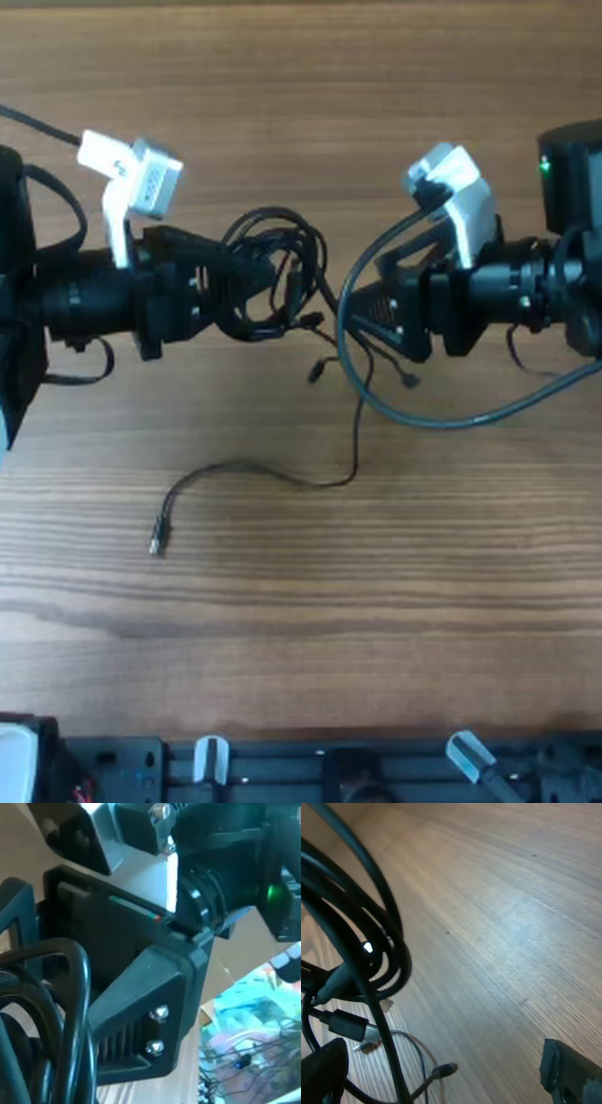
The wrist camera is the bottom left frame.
- Looking at this photo, would you say pixel (256, 1035) is nearer to the camera than pixel (105, 906)? True or false?
- false
- how much deeper in the frame is pixel (284, 1079) than pixel (197, 997)
Round it.
- 233cm
- What is the direct line distance between pixel (284, 1079) and pixel (105, 906)? Round it.
- 255cm
- Pixel (281, 1057) — depth? Round it.
- 254cm
